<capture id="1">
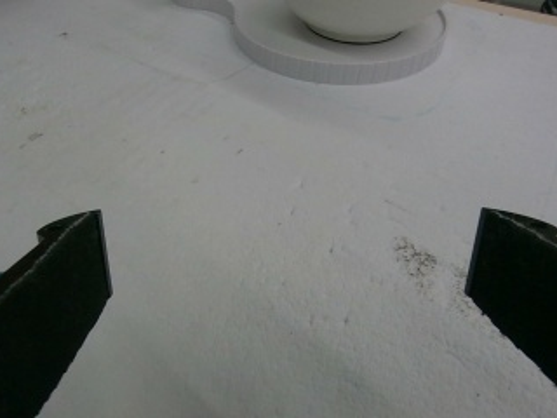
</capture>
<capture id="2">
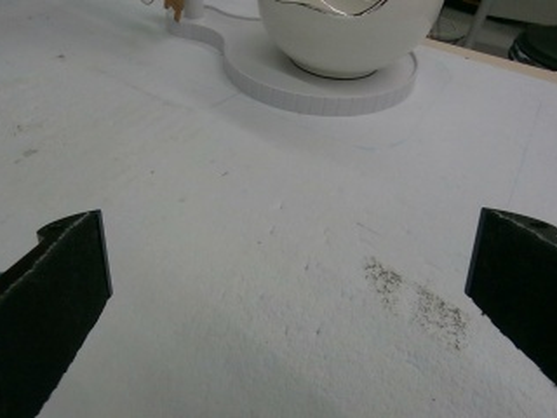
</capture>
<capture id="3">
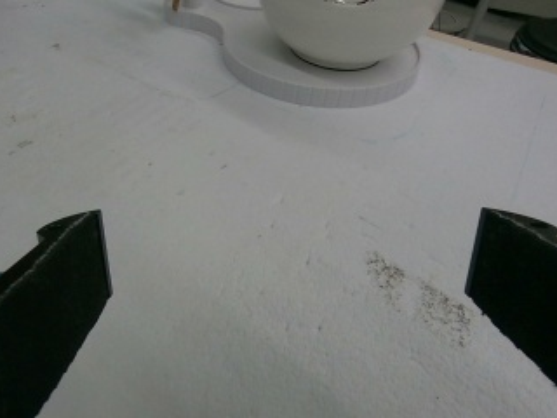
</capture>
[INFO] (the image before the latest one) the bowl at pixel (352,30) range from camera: 248 mm
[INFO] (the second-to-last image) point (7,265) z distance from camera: 171 mm
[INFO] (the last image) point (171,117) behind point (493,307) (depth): 162 mm
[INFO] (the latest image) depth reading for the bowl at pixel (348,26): 247 mm
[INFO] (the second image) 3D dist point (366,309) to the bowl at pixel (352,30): 177 mm
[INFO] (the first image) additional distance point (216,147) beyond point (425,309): 61 mm
